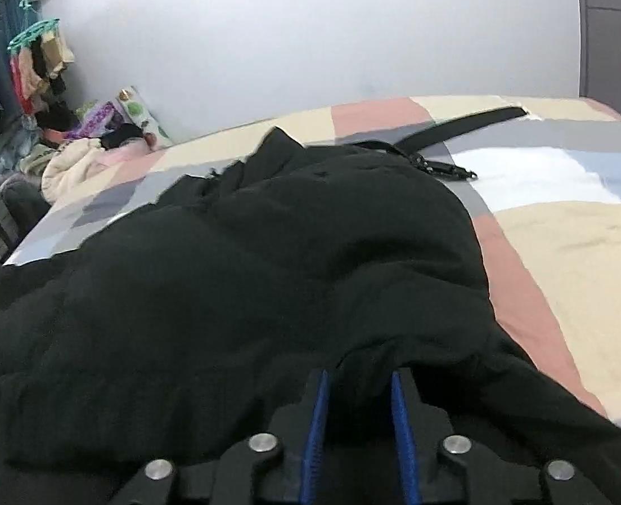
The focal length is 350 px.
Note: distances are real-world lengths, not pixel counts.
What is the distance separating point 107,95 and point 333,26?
1259mm

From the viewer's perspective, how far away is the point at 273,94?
1.63 m

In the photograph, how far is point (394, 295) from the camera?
0.493 feet

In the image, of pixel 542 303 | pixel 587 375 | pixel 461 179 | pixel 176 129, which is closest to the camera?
pixel 587 375

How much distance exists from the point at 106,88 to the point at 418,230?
206.6 centimetres

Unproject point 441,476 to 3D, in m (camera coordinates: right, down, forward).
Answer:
(0.028, 0.050, 0.062)

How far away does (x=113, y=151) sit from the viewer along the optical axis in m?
1.45

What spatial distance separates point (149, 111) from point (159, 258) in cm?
186.4

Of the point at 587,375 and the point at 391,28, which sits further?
the point at 391,28

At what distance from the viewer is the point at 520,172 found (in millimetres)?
358

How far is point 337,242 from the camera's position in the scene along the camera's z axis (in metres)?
0.18

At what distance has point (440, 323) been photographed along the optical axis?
136 millimetres

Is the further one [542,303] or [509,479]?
[542,303]

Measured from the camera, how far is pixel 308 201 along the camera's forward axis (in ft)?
0.65

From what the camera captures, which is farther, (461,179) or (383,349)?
(461,179)

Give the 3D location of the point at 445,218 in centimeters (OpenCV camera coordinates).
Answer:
(7.8, -2.1, 19.2)

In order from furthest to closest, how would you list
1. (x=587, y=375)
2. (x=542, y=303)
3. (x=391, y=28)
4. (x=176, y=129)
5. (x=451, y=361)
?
1. (x=176, y=129)
2. (x=391, y=28)
3. (x=542, y=303)
4. (x=587, y=375)
5. (x=451, y=361)

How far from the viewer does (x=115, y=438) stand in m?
0.13

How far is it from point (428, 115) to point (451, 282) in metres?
0.50

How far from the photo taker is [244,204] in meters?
0.21

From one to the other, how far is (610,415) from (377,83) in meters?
1.72

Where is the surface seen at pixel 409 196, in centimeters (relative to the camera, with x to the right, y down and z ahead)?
(5.8, -3.4, 20.0)

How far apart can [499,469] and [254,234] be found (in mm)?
166
